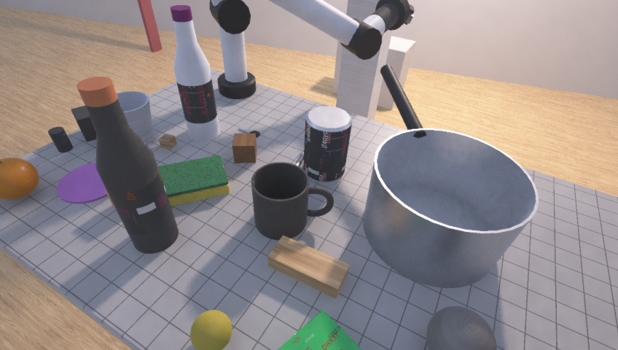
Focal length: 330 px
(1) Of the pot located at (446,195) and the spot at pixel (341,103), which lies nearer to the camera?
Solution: The pot located at (446,195)
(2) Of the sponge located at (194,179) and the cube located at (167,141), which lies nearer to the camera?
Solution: The sponge
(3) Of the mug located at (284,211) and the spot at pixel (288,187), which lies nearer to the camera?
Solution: The mug located at (284,211)
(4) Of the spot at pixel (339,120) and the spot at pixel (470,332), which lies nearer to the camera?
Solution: The spot at pixel (470,332)
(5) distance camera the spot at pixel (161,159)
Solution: Around 59.6 cm
